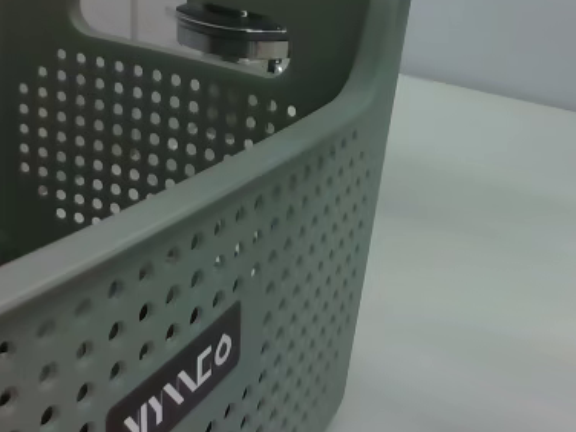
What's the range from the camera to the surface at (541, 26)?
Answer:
86.7 cm
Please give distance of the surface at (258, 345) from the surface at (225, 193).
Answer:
7.5 cm
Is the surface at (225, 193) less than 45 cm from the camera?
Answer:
yep
